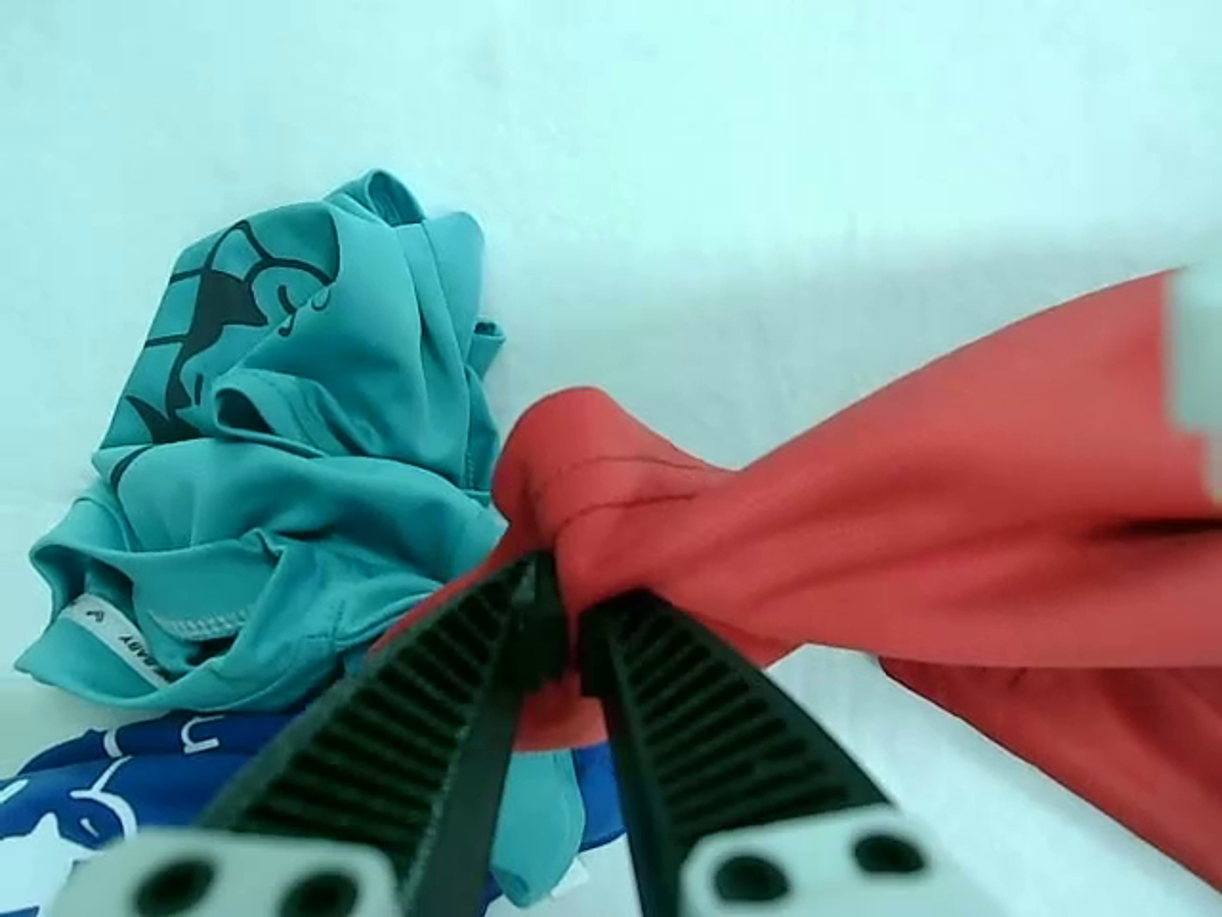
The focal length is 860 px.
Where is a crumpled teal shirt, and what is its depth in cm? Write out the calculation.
Pixel: (289, 459)
Edge pixels: (182, 710), (428, 218)
Span in pixels = √((428 − 182)² + (710 − 218)²) = 550 px
Physical span ≈ 15.7 cm
Depth = focal length × physical span ÷ span in pixels = 860 × 15.7 ÷ 550 = 24.5 cm
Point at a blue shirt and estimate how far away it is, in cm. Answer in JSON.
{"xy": [77, 824], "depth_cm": 24.3}
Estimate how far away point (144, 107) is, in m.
0.328
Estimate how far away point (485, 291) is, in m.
0.285
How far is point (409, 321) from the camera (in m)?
0.249
